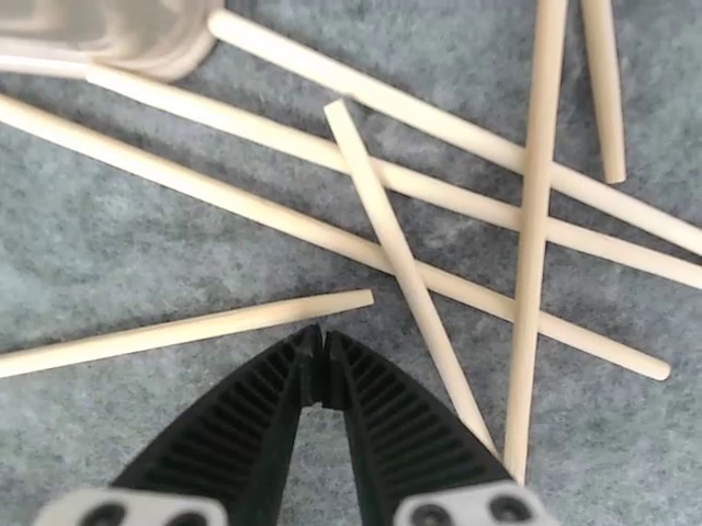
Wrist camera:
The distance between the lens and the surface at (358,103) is 11 centimetres.
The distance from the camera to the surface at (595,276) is 13 centimetres.
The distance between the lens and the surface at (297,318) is 12 centimetres.
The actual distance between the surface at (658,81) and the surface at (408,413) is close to 10 centimetres.
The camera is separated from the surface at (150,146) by 11 centimetres.
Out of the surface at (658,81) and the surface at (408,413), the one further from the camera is the surface at (658,81).
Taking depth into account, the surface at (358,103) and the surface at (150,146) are 5 centimetres apart.
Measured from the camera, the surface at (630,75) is 12 centimetres away.
